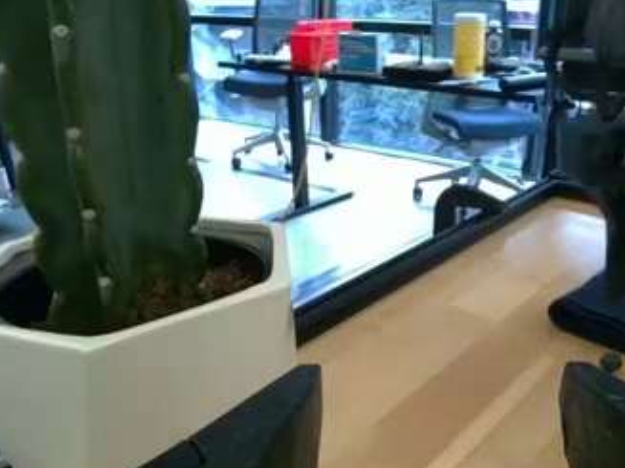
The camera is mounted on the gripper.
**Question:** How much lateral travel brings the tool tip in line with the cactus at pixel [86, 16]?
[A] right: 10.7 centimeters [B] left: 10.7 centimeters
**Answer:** [B]

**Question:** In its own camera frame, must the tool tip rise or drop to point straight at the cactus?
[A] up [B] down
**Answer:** [A]

